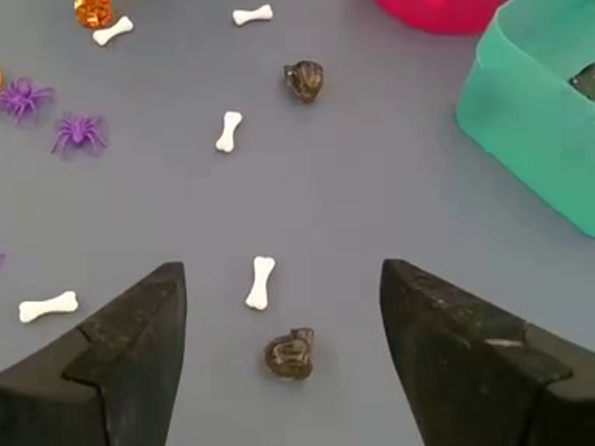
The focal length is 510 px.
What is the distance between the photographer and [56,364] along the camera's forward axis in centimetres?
6.2

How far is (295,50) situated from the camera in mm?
306

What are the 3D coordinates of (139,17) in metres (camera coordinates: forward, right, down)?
(0.300, -0.099, -0.128)

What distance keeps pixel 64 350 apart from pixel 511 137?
25.6 cm

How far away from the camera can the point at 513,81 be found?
247 mm

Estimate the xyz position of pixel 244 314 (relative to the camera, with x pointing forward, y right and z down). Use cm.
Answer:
(22.7, -2.4, 4.1)

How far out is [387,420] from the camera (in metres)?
0.22

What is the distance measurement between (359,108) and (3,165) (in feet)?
0.64

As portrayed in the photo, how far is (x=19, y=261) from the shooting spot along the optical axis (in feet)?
0.72

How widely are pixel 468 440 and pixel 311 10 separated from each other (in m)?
0.30

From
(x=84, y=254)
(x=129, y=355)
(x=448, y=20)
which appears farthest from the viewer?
(x=448, y=20)

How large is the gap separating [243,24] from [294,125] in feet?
0.27

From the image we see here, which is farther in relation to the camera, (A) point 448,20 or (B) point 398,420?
(A) point 448,20

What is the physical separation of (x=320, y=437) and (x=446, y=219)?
0.408 feet

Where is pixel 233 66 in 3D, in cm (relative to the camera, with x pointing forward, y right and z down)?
(29.3, -3.8, -9.3)

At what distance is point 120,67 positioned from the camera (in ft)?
0.92

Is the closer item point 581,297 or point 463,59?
point 581,297

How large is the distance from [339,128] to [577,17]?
0.621 ft

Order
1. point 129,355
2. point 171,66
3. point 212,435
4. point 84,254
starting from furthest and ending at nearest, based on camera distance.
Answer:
1. point 171,66
2. point 84,254
3. point 212,435
4. point 129,355

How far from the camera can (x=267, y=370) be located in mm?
218

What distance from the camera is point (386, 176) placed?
273mm

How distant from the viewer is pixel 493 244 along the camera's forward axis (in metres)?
0.26
